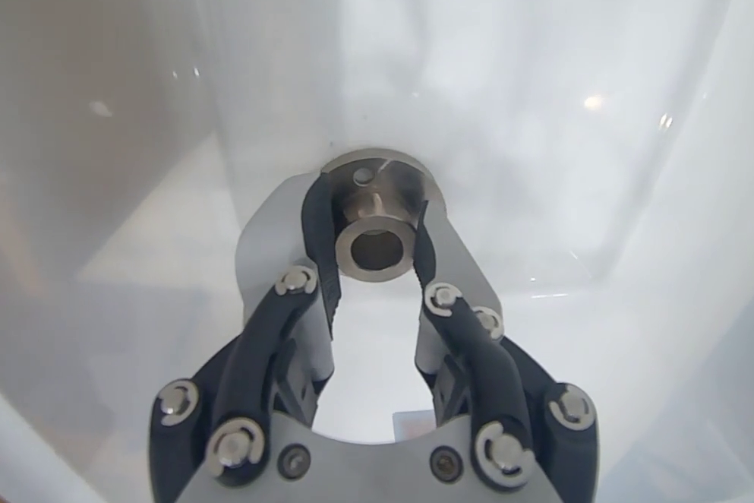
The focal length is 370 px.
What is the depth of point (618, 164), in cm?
13.7
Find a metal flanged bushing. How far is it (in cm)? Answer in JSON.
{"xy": [380, 190], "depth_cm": 13.1}
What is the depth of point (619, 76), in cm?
11.9
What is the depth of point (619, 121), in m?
0.13
